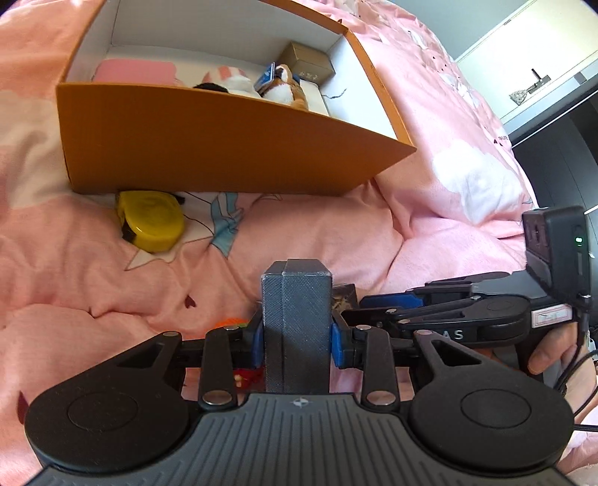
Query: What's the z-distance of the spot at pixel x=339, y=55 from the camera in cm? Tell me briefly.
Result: Depth: 31.0 centimeters.
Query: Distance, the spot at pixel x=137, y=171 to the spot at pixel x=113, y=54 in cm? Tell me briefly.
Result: Straight line: 20.1 centimeters.
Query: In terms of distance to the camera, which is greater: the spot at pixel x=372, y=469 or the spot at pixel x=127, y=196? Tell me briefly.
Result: The spot at pixel x=127, y=196 sits farther back.
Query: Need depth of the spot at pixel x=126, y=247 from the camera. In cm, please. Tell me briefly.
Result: That's 17.7 centimeters.
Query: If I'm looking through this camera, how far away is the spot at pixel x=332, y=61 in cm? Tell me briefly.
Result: About 32.4 centimeters.
